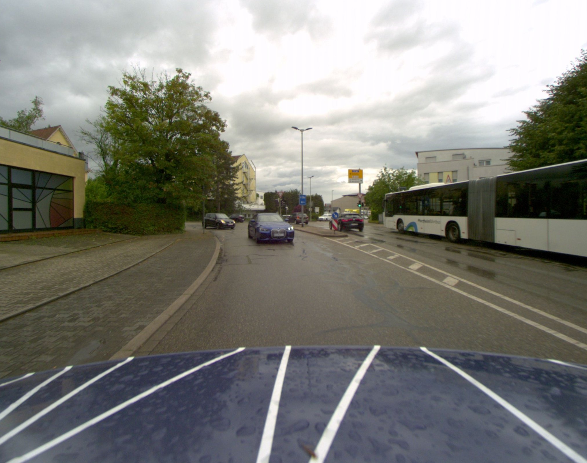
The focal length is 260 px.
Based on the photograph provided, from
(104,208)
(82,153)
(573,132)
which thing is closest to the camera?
(573,132)

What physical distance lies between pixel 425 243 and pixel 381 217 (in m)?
19.2

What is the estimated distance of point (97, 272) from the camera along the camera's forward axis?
6952 millimetres

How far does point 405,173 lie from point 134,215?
27937mm

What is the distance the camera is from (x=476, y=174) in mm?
40982

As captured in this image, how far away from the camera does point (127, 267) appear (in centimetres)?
762

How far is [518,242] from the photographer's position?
8706mm

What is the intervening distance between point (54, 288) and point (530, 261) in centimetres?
1285

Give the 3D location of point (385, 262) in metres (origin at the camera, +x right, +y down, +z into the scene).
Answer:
(2.74, 0.92, 8.04)

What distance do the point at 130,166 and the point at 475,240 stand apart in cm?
1763

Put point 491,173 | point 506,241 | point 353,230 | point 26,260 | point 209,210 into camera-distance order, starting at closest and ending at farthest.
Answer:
1. point 26,260
2. point 506,241
3. point 353,230
4. point 491,173
5. point 209,210

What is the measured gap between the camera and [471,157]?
43.0 metres

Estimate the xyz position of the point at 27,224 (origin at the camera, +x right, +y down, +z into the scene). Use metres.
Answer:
(-12.06, -0.35, 11.67)

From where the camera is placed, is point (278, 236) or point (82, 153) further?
point (82, 153)

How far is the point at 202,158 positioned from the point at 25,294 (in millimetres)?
11866

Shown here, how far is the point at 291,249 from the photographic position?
11.5 metres

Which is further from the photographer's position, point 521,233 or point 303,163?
point 303,163

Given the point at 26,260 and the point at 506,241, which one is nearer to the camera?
the point at 26,260

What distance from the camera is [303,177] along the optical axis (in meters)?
23.3

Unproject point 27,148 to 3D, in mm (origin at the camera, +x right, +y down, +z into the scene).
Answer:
(-11991, -3751, 11396)

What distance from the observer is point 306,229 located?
22002 millimetres

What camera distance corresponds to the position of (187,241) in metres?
14.5

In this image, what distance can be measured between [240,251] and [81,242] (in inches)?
287
